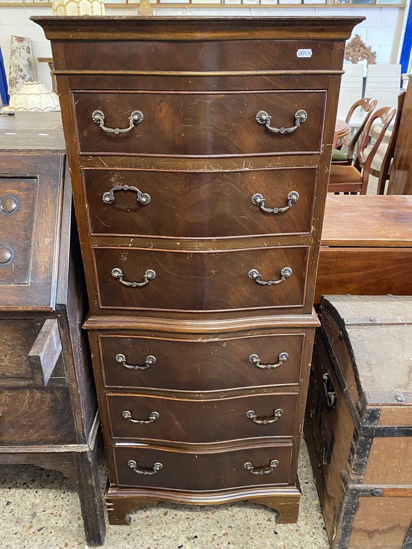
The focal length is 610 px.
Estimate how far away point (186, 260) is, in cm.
139.2
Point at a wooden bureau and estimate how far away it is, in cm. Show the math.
Pixel: (198, 243)
Opposite edges: (194, 21), (206, 501)
Apparent size = √((206 − 194)² + (501 − 21)²) = 480 px
True size ≈ 107.8 cm
Depth = focal length × true size / apparent size = 610 × 107.8 / 480 = 137.0 cm
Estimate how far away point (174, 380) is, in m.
1.527
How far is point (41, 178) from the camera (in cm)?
137.6
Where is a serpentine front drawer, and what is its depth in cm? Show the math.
Pixel: (199, 123)
Opposite edges: (75, 123), (322, 123)
Apparent size = 322 − 75 = 247 px
True size ≈ 51.2 cm
Depth = focal length × true size / apparent size = 610 × 51.2 / 247 = 126.4 cm
